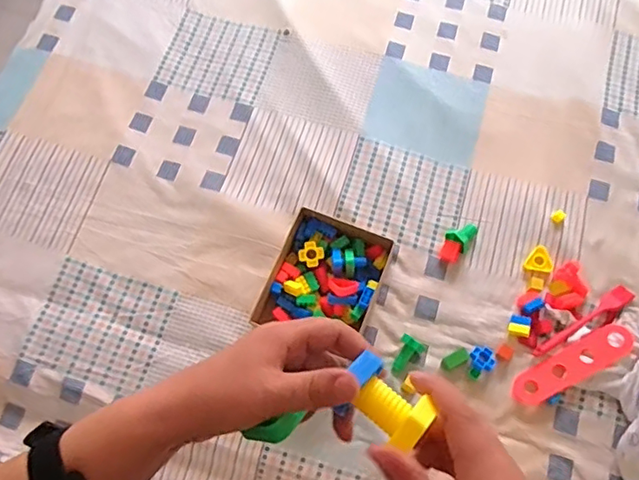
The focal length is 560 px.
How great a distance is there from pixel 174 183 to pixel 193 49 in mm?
291

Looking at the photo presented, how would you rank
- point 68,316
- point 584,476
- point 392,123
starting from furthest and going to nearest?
1. point 392,123
2. point 68,316
3. point 584,476

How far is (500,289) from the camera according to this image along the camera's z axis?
0.943m

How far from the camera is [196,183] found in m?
1.020

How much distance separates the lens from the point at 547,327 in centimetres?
90.1

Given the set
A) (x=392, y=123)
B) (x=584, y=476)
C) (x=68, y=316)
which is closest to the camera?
(x=584, y=476)

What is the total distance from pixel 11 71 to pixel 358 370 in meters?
1.075

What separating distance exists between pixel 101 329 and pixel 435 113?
28.06 inches

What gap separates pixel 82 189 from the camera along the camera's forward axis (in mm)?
1019

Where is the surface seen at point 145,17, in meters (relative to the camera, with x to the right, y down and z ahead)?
(-0.349, -0.446, 1.132)

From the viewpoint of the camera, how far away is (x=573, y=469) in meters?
0.835

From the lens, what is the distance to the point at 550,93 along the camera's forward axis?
1050 mm

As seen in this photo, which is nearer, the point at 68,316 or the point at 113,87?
the point at 68,316

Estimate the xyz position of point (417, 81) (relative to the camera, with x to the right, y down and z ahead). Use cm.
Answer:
(18.9, -30.6, 107.5)

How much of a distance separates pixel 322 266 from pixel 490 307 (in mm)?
290

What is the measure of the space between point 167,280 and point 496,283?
564 millimetres

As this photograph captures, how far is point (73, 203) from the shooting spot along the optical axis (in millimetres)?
1013

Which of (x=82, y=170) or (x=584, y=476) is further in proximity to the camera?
(x=82, y=170)

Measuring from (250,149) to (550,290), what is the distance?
0.585 m

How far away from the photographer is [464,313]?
36.49 inches

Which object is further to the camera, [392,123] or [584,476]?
[392,123]

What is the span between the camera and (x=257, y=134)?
3.436 ft

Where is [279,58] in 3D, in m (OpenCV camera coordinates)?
(-0.077, -0.355, 1.099)
